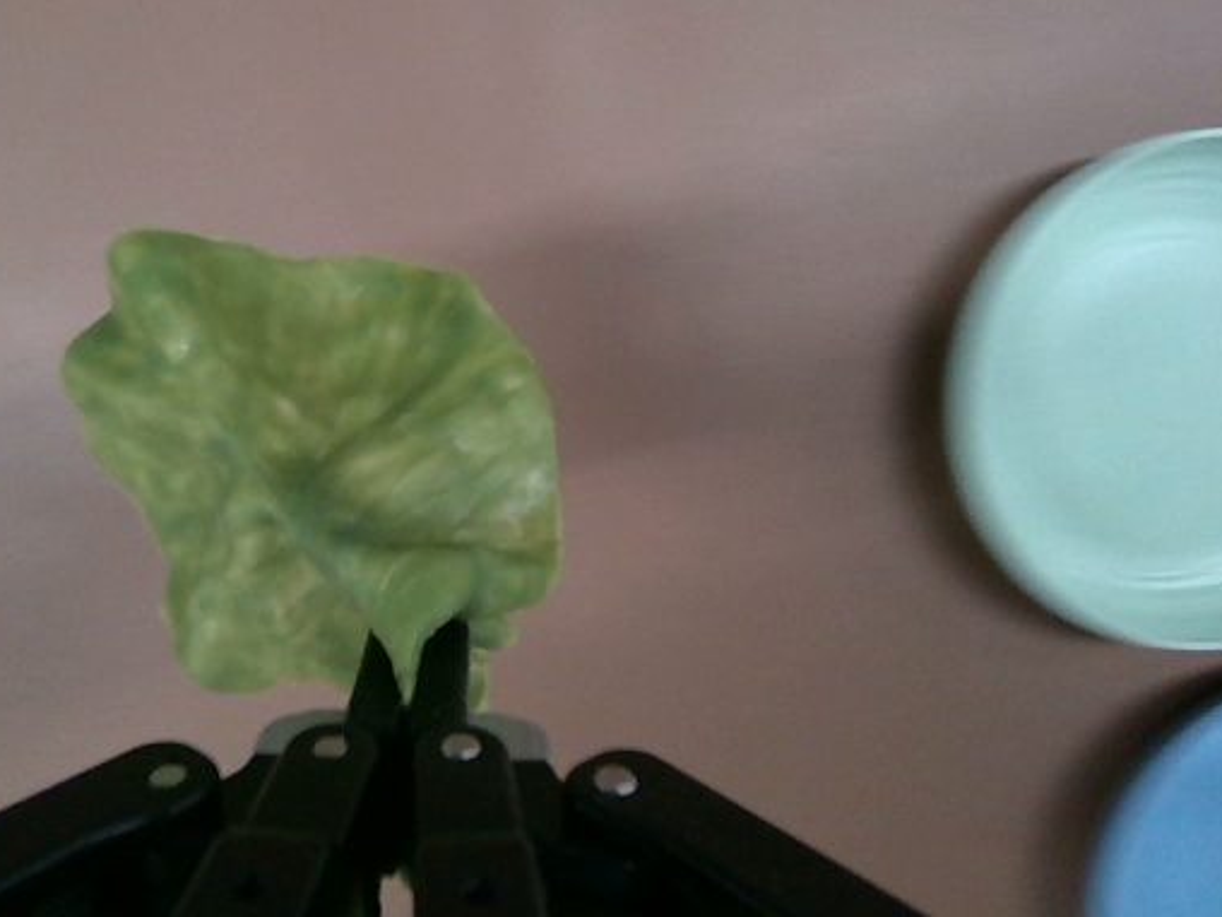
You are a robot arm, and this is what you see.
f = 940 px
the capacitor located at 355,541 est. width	Capacitor not visible
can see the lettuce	True
